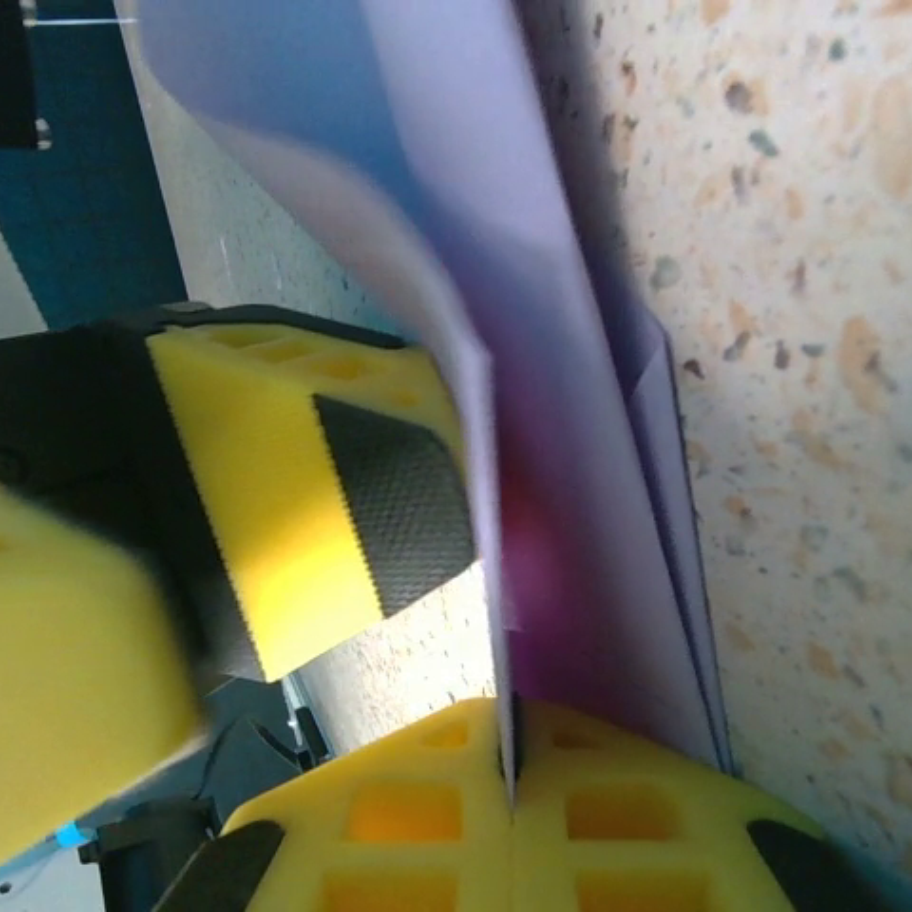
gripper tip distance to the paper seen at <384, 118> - 8 centimetres
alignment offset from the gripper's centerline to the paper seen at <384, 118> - left: 1 centimetre, up: 7 centimetres
